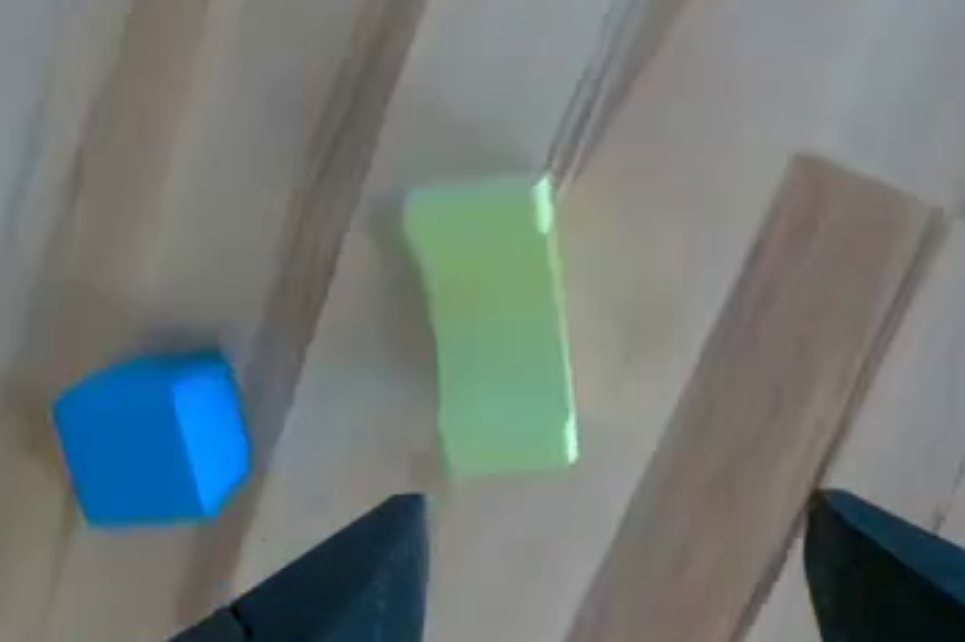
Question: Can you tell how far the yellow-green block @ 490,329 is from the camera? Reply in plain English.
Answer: Depth: 18.9 cm.

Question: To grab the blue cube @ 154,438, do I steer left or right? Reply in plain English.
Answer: Left, as far as I can tell.

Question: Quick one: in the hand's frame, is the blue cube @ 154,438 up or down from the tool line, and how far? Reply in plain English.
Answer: Go 2.4 cm down.

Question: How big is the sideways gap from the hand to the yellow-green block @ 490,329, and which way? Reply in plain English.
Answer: Approximately 2.2 cm to the left.

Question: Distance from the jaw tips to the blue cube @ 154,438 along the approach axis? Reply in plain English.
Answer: 7.8 cm from the fingertips.

